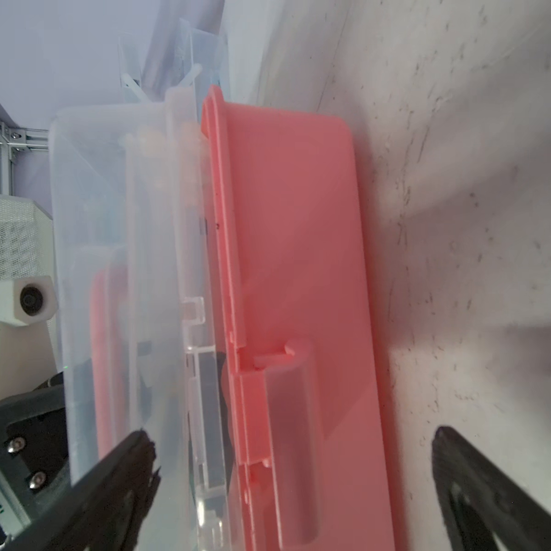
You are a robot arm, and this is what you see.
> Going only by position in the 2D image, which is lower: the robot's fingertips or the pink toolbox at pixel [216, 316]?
The robot's fingertips are lower in the 2D image.
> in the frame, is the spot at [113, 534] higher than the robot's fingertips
No.
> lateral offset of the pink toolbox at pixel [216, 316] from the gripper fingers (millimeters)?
31 mm to the left.
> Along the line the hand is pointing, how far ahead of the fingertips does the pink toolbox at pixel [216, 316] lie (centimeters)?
4.3 cm along the approach axis.
